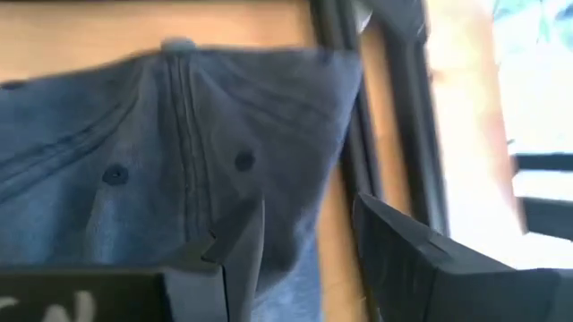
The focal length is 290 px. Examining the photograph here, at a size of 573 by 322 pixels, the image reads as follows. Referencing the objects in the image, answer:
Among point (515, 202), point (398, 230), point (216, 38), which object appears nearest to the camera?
point (398, 230)

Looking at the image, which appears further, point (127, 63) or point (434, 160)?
point (434, 160)

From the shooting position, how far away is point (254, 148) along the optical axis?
6.46 inches

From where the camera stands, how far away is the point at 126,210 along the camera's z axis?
0.479 feet

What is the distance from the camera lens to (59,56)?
0.16 m

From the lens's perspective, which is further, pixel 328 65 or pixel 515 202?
pixel 515 202

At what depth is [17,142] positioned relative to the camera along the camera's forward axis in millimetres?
137

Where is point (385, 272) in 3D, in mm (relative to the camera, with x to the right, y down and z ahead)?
(29, 32, 84)

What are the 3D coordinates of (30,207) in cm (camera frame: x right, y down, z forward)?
(-12.0, 2.2, 13.5)

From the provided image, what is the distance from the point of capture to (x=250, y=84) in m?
0.17

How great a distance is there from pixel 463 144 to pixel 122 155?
0.26 m

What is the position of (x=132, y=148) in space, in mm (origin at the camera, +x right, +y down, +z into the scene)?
(-80, -7, 150)

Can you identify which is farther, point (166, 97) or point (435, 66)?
point (435, 66)

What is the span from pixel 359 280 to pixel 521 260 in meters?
0.18

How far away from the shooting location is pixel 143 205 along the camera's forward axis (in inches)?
5.88

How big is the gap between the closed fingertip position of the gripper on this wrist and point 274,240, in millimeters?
63

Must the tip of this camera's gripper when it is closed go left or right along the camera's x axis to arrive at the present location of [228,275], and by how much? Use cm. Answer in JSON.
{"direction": "left", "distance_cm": 2.3}

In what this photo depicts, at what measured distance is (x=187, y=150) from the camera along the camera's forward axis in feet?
0.51

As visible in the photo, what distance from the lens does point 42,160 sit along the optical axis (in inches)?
5.49

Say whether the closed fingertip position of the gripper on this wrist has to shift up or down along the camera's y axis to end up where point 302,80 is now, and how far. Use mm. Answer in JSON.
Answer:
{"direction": "up", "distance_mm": 65}

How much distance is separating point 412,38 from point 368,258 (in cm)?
16.9

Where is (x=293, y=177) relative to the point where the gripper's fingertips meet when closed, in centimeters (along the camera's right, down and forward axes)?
(-0.7, -0.9, 5.7)

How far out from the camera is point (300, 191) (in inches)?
6.52

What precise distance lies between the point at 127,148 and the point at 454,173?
23.9 cm

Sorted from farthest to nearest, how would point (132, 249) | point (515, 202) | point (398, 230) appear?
point (515, 202)
point (132, 249)
point (398, 230)
